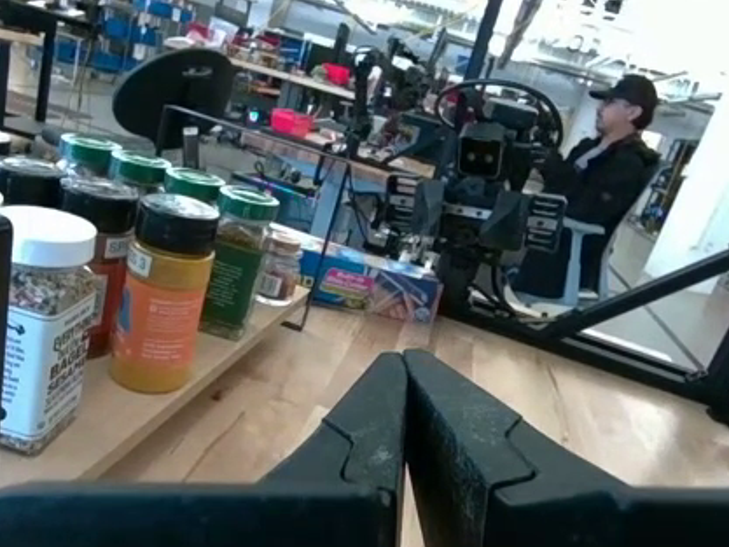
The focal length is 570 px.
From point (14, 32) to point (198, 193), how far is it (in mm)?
3206

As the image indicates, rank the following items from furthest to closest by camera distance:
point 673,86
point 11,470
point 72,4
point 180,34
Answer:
point 673,86 → point 180,34 → point 72,4 → point 11,470

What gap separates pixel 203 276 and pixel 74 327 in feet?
0.261

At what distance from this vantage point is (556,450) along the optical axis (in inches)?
2.61

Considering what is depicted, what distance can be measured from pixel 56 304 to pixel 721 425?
2.162 feet

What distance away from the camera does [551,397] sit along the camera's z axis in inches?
22.07

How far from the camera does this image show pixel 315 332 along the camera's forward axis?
1.824ft

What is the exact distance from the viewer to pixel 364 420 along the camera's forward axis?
0.074 meters

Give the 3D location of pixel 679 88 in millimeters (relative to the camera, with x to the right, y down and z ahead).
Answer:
(2170, -1281, 3929)

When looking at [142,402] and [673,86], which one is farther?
[673,86]

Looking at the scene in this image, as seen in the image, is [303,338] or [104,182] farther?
[303,338]

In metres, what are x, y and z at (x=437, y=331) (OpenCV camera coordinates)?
(0.082, 0.065, 0.642)

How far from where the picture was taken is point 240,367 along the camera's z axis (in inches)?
18.01

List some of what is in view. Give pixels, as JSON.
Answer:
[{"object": "person", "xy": [604, 158]}]

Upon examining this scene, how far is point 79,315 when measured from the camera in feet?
0.862

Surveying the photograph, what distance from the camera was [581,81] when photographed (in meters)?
3.958

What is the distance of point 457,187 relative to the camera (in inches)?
22.91

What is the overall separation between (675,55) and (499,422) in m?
4.559
